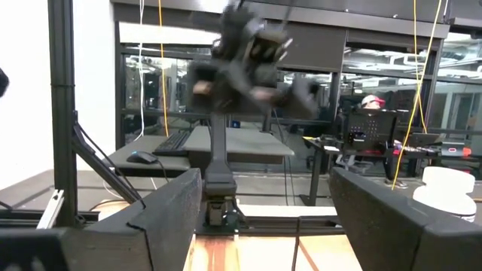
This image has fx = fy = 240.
Query: Along the approach axis only, how far from the fingertips to the white bottle?
[a] 6.0 cm
[b] 10.0 cm
[c] 16.7 cm
Result: [c] 16.7 cm
Query: In image space from the wrist cam, does the gripper go up or down toward the white bottle?
[a] down
[b] up
Result: [a] down
Query: If I wanted my jaws lined up with the white bottle, how far would I slide sideways?
[a] 24.7 cm right
[b] 24.7 cm left
Result: [a] 24.7 cm right
